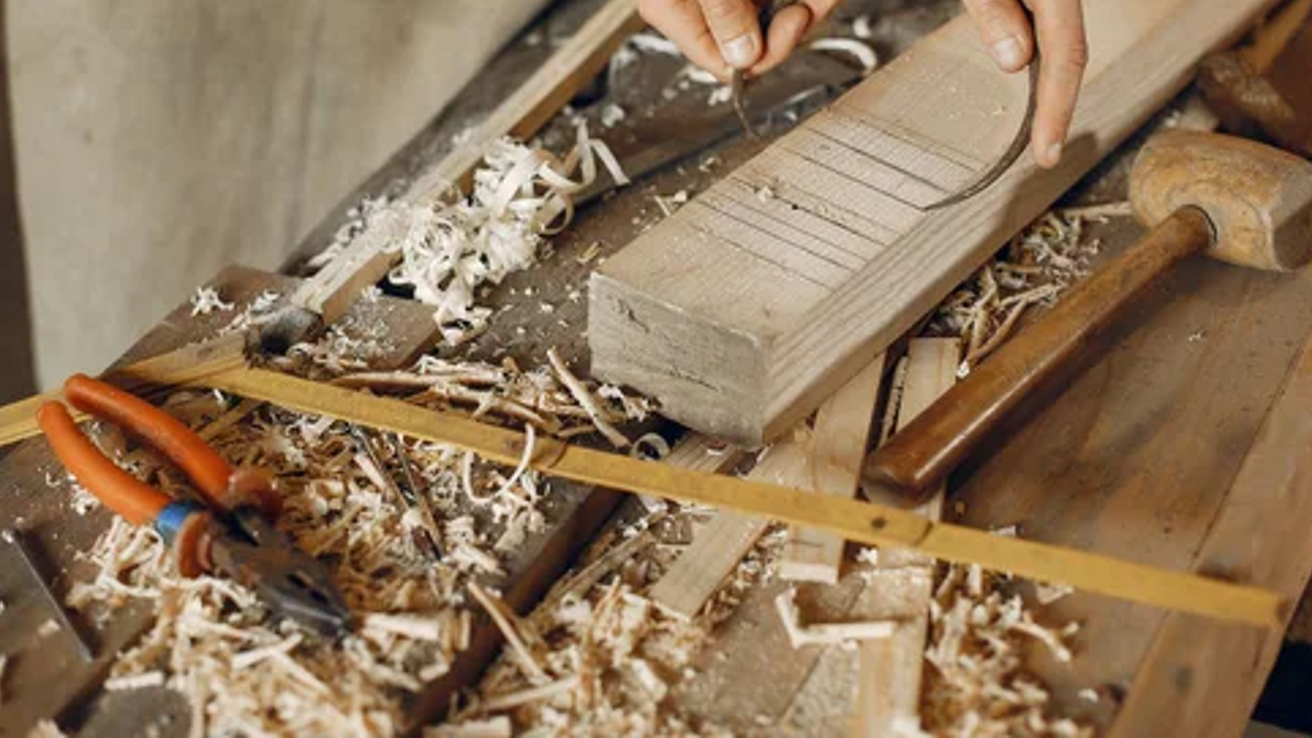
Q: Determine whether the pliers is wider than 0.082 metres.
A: No.
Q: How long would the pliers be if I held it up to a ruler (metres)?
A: 0.17 metres.
